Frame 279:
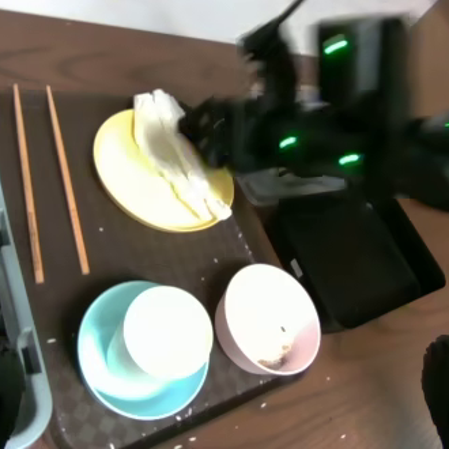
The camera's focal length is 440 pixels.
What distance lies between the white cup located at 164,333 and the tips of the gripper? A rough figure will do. 27 cm
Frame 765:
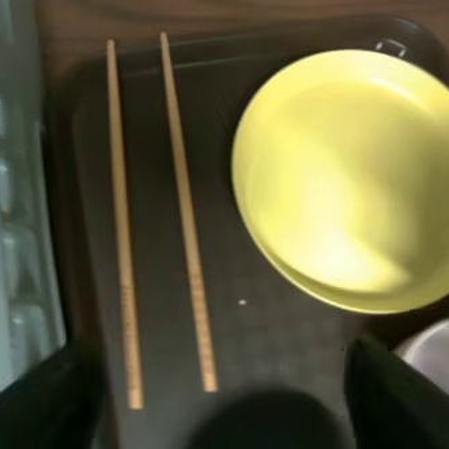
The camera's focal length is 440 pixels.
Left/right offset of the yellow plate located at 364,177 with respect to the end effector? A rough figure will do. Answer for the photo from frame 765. right by 10 cm
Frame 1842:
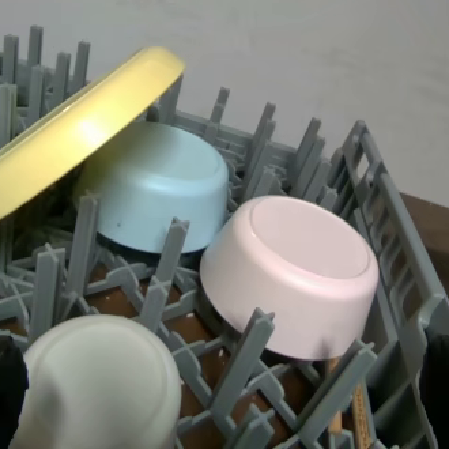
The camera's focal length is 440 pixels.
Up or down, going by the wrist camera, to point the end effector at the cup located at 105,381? down
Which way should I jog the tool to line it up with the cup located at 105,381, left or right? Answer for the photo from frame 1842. left
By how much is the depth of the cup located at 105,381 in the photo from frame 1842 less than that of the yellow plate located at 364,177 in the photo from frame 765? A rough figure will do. 17 cm
